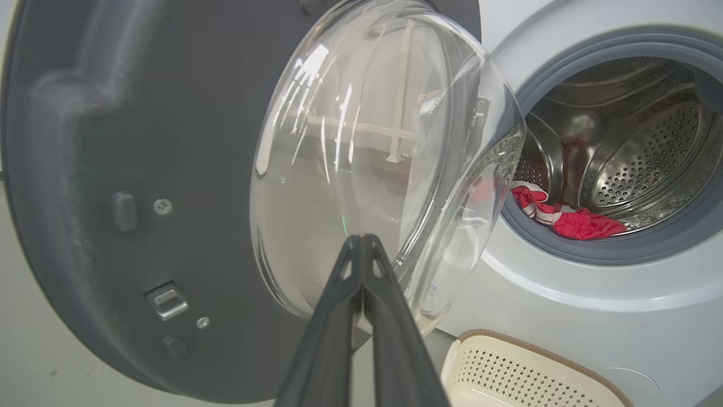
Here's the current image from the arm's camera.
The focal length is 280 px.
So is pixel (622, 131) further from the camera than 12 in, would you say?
yes
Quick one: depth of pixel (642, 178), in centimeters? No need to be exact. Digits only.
58
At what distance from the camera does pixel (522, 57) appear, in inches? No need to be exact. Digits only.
15
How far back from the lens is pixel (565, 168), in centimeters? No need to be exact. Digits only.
67
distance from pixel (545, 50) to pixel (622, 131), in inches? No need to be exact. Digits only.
16
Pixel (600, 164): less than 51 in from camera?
yes
